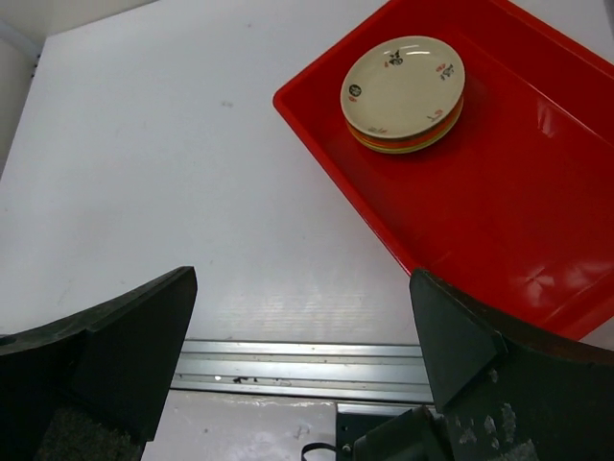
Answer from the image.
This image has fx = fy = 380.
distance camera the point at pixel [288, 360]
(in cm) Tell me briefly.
It's 47.0 cm away.
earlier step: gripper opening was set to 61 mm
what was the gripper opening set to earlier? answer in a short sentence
it was set to 61 mm.
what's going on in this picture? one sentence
a small stack of plates sits in a red tray on a white surface, with dark gripper fingers at the bottom of the view.
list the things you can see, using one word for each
plates, tray, table, rail, gripper
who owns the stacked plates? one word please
unknown
